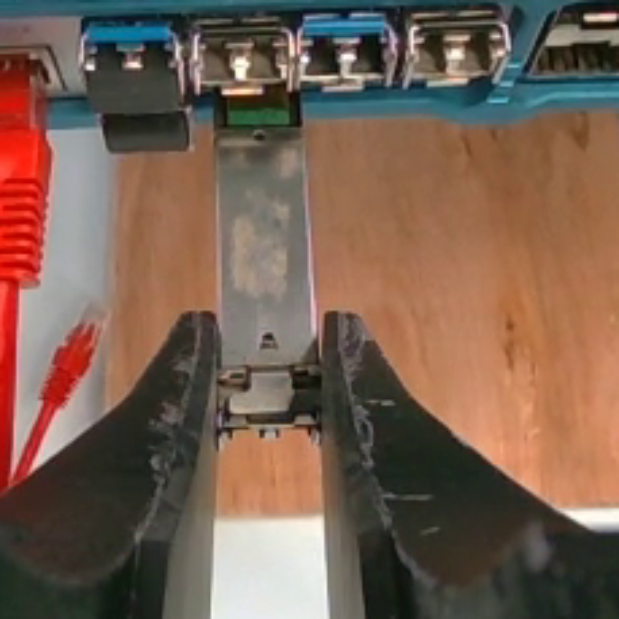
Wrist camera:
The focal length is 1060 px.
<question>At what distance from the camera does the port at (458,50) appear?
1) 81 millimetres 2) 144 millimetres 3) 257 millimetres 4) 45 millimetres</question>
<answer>2)</answer>
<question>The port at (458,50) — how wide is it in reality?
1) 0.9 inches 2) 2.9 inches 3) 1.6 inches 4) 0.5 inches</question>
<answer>4)</answer>
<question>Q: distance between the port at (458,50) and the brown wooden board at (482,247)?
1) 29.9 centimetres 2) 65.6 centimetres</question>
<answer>1)</answer>
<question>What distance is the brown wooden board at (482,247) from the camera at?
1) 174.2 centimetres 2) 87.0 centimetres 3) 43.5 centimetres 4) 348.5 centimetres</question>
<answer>3)</answer>
